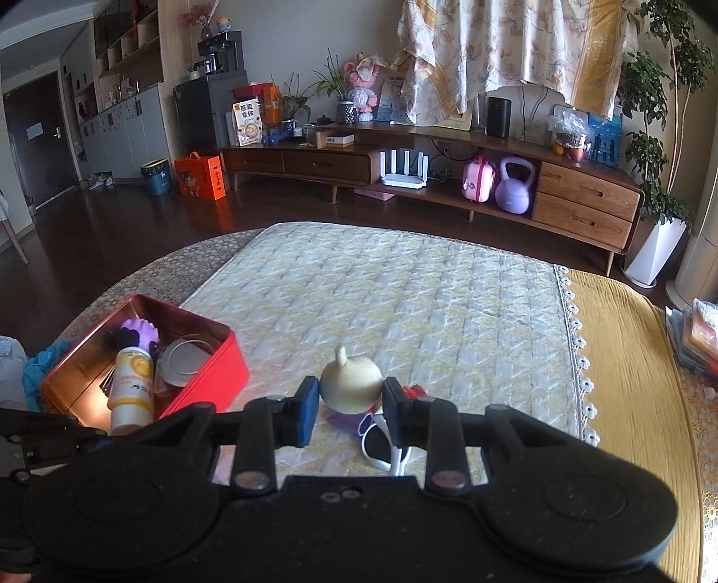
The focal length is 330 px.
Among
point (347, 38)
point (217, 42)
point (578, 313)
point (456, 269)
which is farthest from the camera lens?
point (217, 42)

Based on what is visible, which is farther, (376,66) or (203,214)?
(203,214)

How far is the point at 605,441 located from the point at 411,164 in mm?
1728

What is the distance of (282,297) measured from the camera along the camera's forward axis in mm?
443

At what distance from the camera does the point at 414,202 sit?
1.903m

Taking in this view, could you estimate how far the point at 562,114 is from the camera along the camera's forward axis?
1092mm

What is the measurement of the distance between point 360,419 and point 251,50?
2576 millimetres

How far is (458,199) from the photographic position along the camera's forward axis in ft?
5.060

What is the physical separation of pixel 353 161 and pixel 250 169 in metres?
0.790

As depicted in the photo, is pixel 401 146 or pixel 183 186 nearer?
pixel 401 146

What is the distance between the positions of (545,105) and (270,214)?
165.9cm

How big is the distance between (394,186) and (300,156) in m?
0.577

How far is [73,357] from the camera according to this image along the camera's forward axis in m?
0.281

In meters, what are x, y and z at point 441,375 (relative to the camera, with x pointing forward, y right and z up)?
(0.331, 0.091, -0.071)

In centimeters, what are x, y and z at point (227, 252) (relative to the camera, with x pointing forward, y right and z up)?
(55.7, -22.0, 9.4)

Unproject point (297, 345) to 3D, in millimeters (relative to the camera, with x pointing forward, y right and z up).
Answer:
(372, -62, -45)

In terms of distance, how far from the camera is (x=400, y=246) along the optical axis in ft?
1.747

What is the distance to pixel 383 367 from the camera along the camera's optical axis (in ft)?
1.126

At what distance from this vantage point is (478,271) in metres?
0.474

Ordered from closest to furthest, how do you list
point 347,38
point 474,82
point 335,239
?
point 335,239 < point 474,82 < point 347,38

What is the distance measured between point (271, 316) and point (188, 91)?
2416mm

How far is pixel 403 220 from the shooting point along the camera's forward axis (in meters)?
1.707

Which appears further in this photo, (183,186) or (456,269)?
(183,186)
